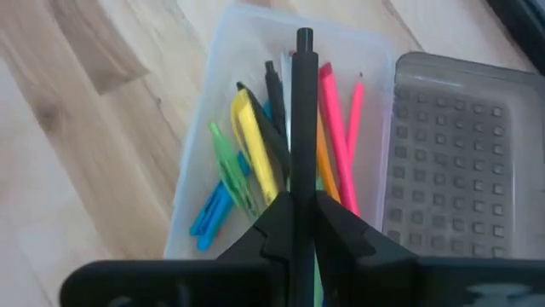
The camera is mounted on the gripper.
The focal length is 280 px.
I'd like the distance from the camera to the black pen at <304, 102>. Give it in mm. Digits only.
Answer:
98
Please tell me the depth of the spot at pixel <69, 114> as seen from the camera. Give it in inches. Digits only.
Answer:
7.8
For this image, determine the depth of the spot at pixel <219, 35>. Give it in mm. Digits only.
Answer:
225
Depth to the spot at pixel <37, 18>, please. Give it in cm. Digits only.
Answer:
20.6
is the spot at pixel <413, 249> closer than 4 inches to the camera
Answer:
no
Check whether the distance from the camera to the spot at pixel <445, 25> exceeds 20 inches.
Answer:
no
